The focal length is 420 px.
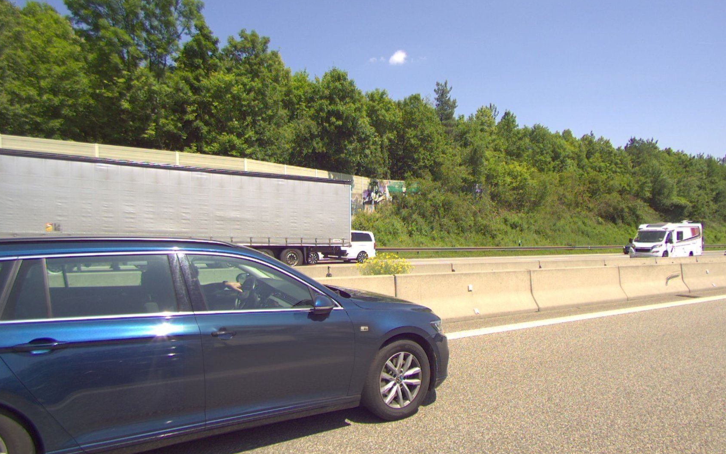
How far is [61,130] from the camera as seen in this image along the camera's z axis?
25.3m

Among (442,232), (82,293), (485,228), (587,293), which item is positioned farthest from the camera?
(485,228)

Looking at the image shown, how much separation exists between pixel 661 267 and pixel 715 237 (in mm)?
81307

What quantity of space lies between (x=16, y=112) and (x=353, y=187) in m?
18.1

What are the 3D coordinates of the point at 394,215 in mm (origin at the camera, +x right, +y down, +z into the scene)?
(2983, -1005, 40338)

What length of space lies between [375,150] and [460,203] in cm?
995

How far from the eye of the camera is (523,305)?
8561 mm

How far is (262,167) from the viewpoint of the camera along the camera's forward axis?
2786 centimetres

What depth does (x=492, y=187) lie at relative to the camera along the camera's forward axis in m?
52.3

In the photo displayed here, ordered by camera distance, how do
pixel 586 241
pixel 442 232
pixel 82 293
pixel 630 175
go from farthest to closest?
pixel 630 175, pixel 586 241, pixel 442 232, pixel 82 293

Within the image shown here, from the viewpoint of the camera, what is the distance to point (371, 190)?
4303 cm

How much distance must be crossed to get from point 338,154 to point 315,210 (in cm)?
1706

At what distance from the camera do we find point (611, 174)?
67.0 m

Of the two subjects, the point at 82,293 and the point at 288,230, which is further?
the point at 288,230

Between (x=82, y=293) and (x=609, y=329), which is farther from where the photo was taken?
(x=609, y=329)

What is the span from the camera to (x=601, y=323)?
24.8ft

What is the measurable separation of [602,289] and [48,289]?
11.0m

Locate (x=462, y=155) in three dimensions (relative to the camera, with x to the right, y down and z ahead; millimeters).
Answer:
(11524, -8026, 49989)

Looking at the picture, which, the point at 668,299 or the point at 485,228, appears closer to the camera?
the point at 668,299

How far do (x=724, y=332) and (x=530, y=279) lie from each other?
3089 mm

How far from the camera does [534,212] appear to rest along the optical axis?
178ft

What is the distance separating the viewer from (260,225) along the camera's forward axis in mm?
17263

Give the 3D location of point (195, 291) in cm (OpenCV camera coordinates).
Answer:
(-110, 41, 272)
